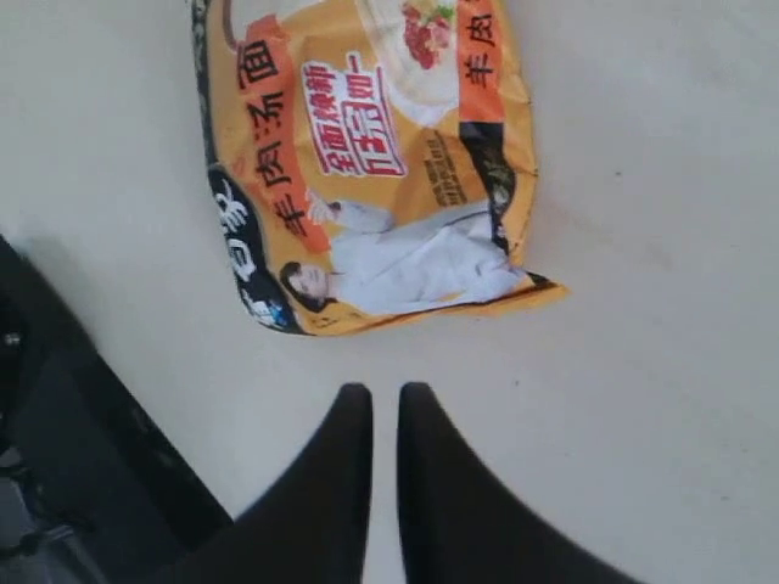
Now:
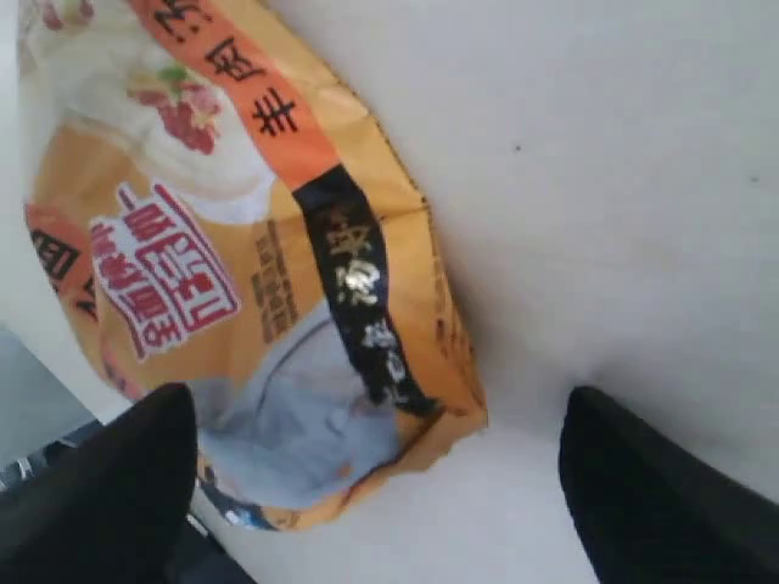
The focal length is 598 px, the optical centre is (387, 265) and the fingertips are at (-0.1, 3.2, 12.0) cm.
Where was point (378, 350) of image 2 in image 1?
[505, 240]
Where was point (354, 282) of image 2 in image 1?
[497, 197]
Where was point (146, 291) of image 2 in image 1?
[335, 130]
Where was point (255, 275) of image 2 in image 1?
[427, 160]
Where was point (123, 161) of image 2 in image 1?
[362, 36]
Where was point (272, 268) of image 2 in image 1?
[442, 162]
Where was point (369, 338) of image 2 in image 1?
[499, 232]
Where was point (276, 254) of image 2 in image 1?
[446, 156]
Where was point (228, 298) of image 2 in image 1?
[398, 165]
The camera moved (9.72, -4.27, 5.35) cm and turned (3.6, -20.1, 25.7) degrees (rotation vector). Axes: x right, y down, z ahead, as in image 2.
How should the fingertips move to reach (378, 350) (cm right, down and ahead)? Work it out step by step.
In image 1: (505, 240)
Lens distortion: small
Corrected for the turn = (505, 240) rotated by (-3.6, 20.1, -25.7) degrees = (723, 170)
Disparity in x = 723 - 378 = 345 px
Pixels from centre = 723 - 387 = 336 px
Depth = (focal length * move right - pixels from centre * move ahead) / disparity = (598 * 9.72 - 336 * 5.35) / 345 = (5812.56 - 1797.6) / 345 = 4014.96 / 345 = 11.6 cm
Right of the camera = (x - centre x) * depth / focal length = (378 - 387) * 11.6 / 598 = -0.2 cm
Down from the camera = (y - centre y) * depth / focal length = (350 - 265) * 11.6 / 598 = 1.6 cm
Offset = (right, down, depth) - fingertips = (-0.2, 1.6, 11.6) - (-0.1, 3.2, 12.0) = (-0.1, -1.6, -0.4) cm
Would the fingertips close on that exact spot? maybe
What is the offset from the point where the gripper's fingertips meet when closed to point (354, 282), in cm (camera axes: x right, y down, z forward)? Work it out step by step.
In image 1: (497, 197)
Lens distortion: small
Corrected for the turn = (497, 197) rotated by (-3.6, 20.1, -25.7) degrees = (690, 132)
Disparity in x = 690 - 354 = 336 px
Pixels from centre = 690 - 387 = 303 px
Depth = (focal length * move right - pixels from centre * move ahead) / disparity = (598 * 9.72 - 303 * 5.35) / 336 = (5812.56 - 1621.05) / 336 = 4191.51 / 336 = 12.5 cm
Right of the camera = (x - centre x) * depth / focal length = (354 - 387) * 12.5 / 598 = -0.7 cm
Down from the camera = (y - centre y) * depth / focal length = (282 - 265) * 12.5 / 598 = 0.4 cm
Offset = (right, down, depth) - fingertips = (-0.7, 0.4, 12.5) - (-0.1, 3.2, 12.0) = (-0.6, -2.8, 0.5) cm
Would the fingertips close on that exact spot? no
